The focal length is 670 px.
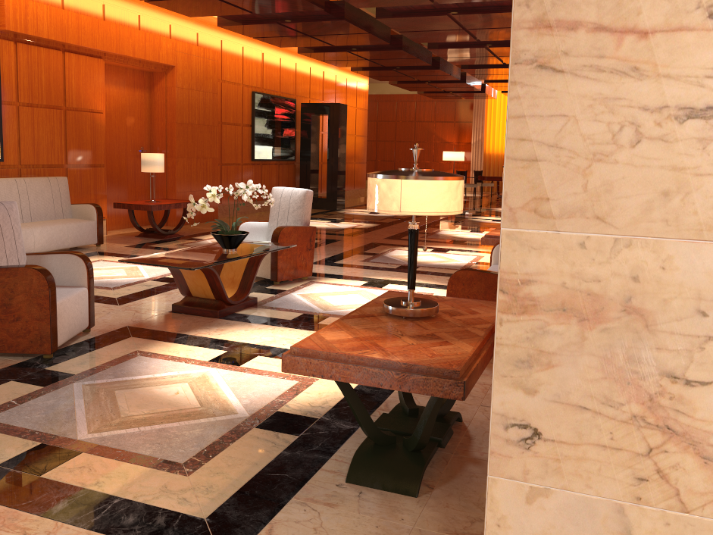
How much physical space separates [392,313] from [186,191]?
30.8 feet

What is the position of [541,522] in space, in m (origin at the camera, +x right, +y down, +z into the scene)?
(0.43, 0.60, 1.61)

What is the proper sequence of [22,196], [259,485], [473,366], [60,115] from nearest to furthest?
1. [473,366]
2. [259,485]
3. [22,196]
4. [60,115]

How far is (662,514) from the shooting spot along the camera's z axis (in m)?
1.51

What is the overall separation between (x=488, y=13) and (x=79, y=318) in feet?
22.3

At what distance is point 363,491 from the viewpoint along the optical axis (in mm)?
2771

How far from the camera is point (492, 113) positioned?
2536 centimetres

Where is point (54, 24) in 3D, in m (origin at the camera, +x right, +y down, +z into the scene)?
(-3.99, -3.21, 8.73)

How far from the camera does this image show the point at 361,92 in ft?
65.0

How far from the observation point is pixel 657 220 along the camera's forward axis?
142 centimetres

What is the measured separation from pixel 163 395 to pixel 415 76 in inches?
549

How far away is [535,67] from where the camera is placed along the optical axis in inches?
57.4

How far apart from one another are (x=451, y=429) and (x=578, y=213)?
192 centimetres

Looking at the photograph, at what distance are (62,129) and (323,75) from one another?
30.0ft

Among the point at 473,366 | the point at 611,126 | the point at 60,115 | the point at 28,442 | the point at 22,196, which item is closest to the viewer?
the point at 611,126

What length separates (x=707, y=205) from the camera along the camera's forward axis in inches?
54.3

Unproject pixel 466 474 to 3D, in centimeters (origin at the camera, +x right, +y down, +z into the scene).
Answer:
(47, 89, 294)

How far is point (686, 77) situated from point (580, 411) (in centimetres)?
76

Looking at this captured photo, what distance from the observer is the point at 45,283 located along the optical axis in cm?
419

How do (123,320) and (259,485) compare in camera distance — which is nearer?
(259,485)

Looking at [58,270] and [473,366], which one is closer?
[473,366]

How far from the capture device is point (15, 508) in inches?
101
